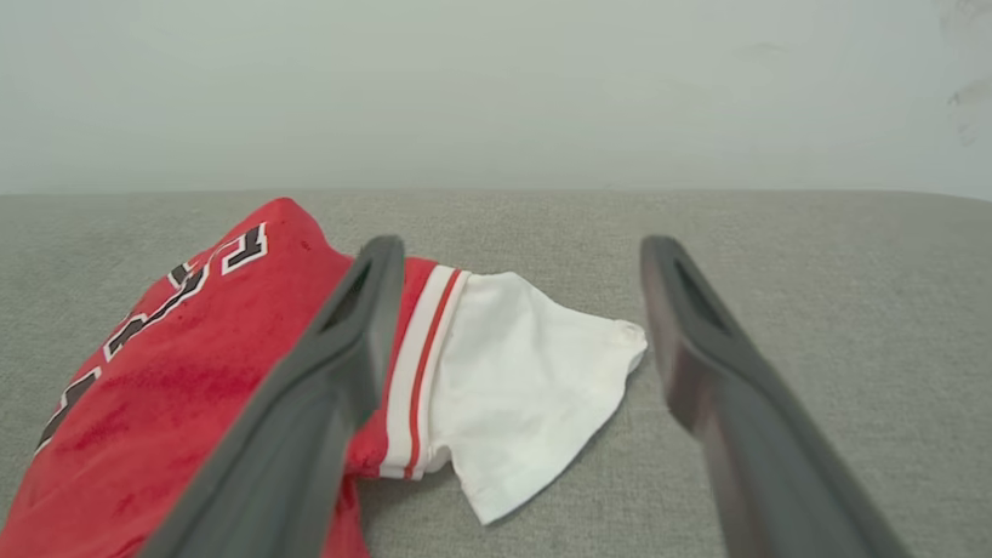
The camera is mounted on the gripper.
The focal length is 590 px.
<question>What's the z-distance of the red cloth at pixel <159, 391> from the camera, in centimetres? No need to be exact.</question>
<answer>20 centimetres from the camera.</answer>
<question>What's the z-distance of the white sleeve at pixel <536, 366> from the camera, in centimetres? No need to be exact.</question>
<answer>28 centimetres from the camera.</answer>
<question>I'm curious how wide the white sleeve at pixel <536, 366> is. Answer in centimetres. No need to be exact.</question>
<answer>Something like 7 centimetres.</answer>
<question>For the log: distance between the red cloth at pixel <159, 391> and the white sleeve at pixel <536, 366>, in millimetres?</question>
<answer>~156 millimetres</answer>
